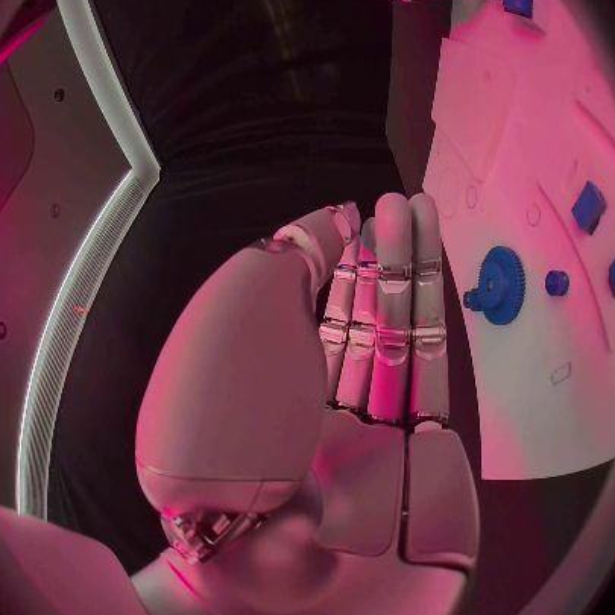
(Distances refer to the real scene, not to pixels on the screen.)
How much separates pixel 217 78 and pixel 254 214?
0.775 metres

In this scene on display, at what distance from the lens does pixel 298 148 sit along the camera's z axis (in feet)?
2.928

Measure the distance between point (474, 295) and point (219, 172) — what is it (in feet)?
4.028

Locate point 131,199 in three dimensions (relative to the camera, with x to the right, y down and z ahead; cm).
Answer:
(-123.6, -58.6, 102.7)

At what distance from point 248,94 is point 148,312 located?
3.395 feet

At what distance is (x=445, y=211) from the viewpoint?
0.245m

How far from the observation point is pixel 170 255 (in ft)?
2.724

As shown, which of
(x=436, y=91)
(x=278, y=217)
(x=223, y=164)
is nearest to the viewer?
(x=436, y=91)

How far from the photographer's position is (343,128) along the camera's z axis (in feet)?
2.820

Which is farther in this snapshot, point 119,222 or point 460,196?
point 119,222

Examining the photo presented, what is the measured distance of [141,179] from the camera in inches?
42.97

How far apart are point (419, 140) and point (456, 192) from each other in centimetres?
15.8

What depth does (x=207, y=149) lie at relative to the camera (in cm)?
111.5

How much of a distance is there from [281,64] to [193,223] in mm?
777

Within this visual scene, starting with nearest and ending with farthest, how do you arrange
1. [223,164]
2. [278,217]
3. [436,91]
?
[436,91]
[278,217]
[223,164]

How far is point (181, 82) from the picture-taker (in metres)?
0.822

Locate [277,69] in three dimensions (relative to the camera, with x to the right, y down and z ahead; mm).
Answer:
(-136, -936, 728)

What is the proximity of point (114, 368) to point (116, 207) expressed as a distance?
919 millimetres

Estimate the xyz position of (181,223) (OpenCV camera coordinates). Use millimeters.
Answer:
(-654, -340, 903)

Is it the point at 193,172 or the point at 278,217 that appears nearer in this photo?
the point at 278,217

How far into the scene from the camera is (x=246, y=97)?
2.835 feet

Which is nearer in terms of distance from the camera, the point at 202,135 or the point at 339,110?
the point at 339,110

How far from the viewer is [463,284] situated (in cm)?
21.6
